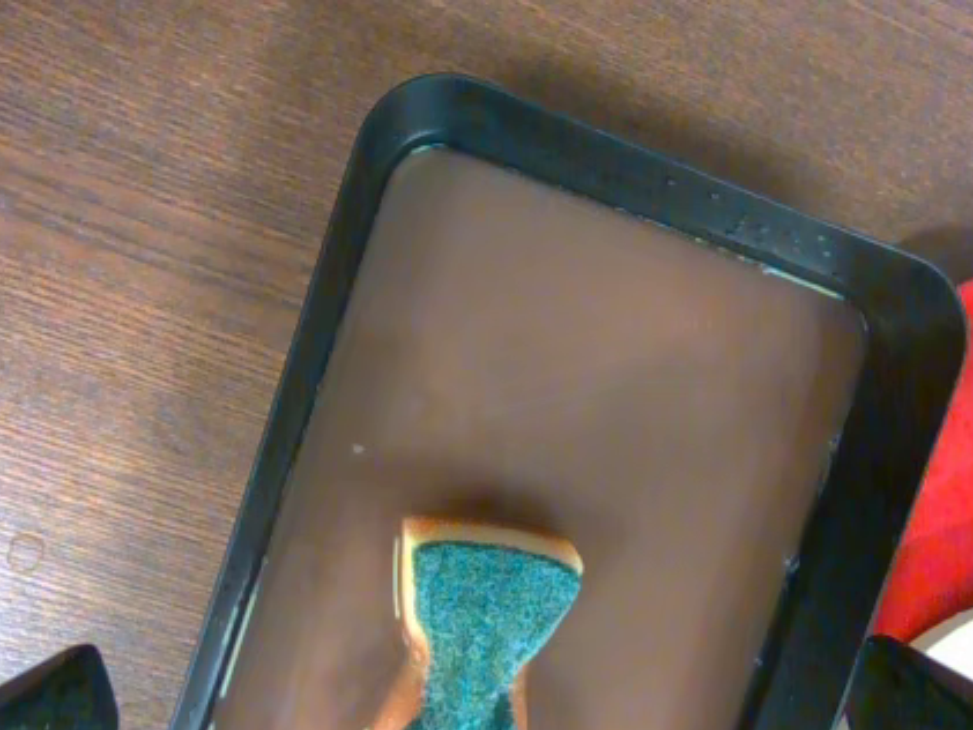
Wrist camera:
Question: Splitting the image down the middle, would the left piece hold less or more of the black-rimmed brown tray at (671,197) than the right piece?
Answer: Less

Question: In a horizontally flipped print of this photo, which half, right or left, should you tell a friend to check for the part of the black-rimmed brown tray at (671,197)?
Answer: Left

